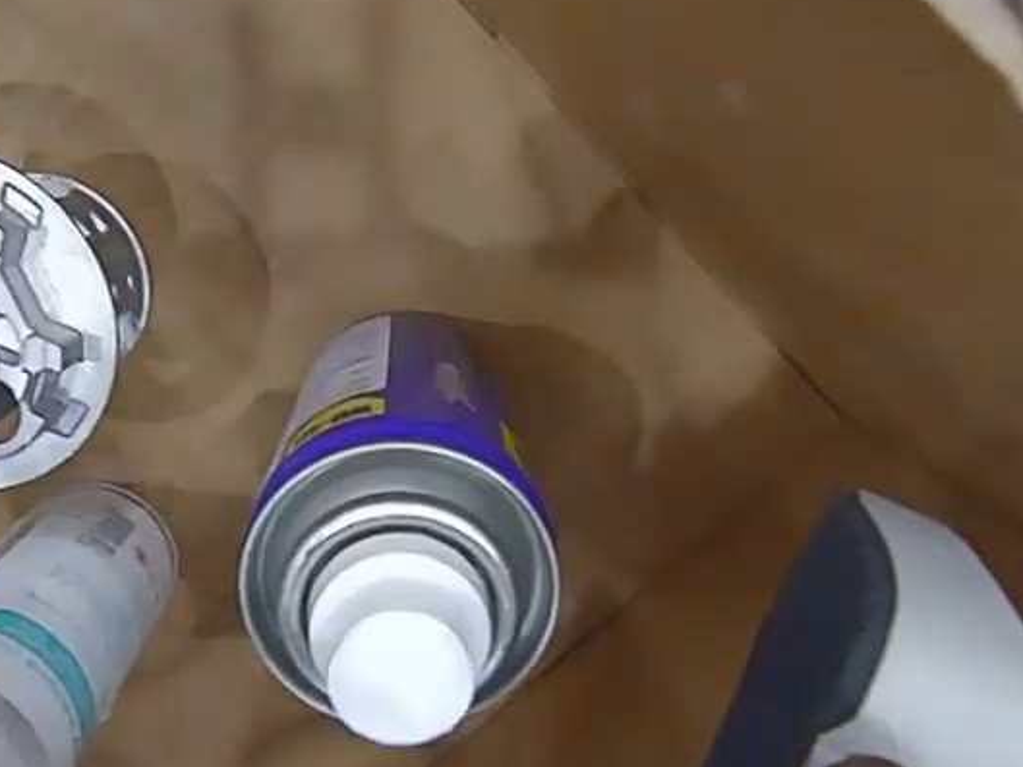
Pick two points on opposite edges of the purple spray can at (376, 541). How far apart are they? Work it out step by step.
Real size: about 4.1 cm
Endpoints: (240, 605), (527, 471)
Size in the image = sqrt((527 - 240)^2 + (605 - 471)^2) = 317 px
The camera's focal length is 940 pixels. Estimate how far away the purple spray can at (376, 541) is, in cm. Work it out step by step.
Depth = focal length * real size / size in the image = 940 * 4.1 / 317 = 12.2 cm
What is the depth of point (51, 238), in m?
0.154
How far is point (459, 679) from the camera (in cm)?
10.1
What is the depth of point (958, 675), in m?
0.078
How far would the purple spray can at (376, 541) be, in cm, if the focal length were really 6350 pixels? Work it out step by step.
Depth = focal length * real size / size in the image = 6350 * 4.1 / 317 = 82.1 cm
